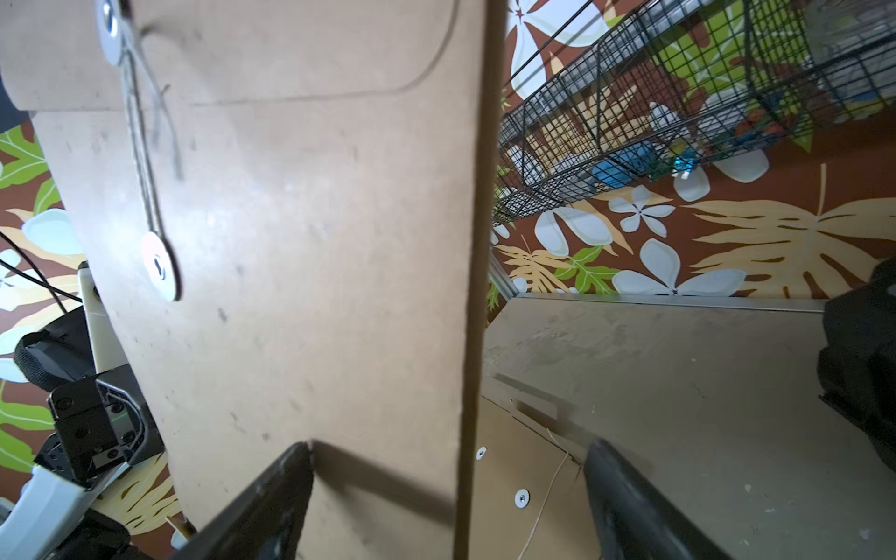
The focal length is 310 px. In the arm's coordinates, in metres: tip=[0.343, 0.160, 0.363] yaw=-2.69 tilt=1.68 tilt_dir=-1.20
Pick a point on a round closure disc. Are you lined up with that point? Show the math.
Round closure disc: at (157, 255)
Going straight down, the gripper lands at: (448, 458)
Offset right in the picture ≈ -0.060 m
Offset up in the picture ≈ 0.041 m
Picture right, in the arm's axes = (cos(yaw), sin(yaw)) = (cos(-2.69), sin(-2.69)) = (-0.900, -0.436)
Picture up, in the arm's axes = (-sin(yaw), cos(yaw)) = (0.436, -0.900)
Move = offset right * picture right + offset up * picture up = -0.060 * (-0.900, -0.436) + 0.041 * (0.436, -0.900) = (0.072, -0.011) m
Target = tip + move = (0.343, 0.160) + (0.072, -0.011) = (0.415, 0.149) m
Distance to move = sqrt(0.072^2 + (-0.011)^2) = 0.073 m
Lined up (within 0.02 m)? 0.073 >= 0.02, so no
